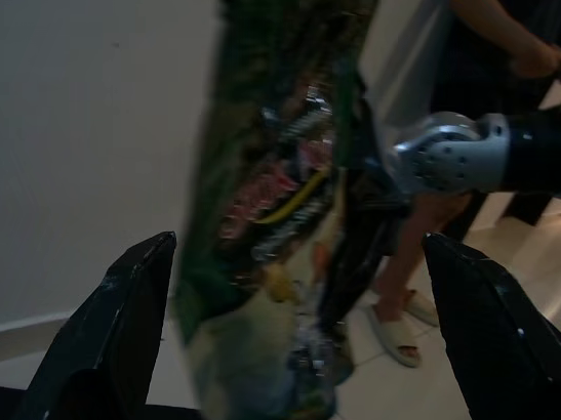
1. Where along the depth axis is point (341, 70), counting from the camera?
It's about 17 cm away.
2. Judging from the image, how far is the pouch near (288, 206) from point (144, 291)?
The distance is about 10 cm.
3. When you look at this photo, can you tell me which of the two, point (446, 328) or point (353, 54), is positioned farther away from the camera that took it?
Farther: point (353, 54)
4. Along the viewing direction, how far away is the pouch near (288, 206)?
Estimated at 18 cm.
